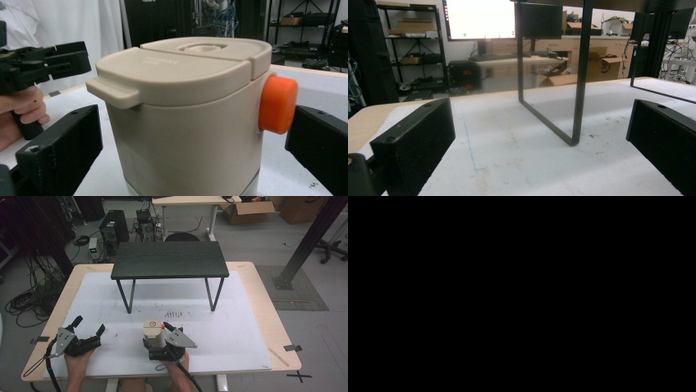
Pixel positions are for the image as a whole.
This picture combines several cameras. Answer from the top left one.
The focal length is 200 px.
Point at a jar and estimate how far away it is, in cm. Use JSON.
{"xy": [187, 128], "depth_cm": 5.6}
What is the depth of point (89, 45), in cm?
156.0
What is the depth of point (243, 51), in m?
0.068
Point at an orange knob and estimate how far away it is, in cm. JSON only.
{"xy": [277, 103], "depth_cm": 6.4}
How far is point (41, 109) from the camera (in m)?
0.257
